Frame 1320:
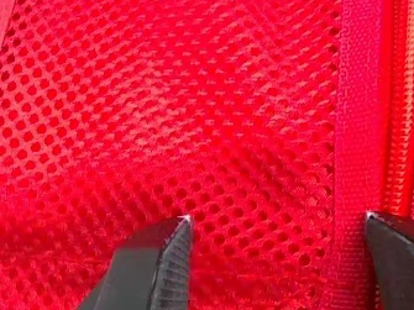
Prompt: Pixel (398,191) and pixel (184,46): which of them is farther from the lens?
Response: pixel (184,46)

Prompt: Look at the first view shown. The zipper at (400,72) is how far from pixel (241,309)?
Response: 0.060 m

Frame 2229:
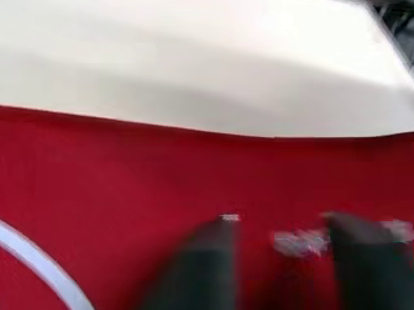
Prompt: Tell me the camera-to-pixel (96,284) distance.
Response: 0.094 m

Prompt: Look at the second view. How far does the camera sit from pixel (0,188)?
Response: 0.107 m

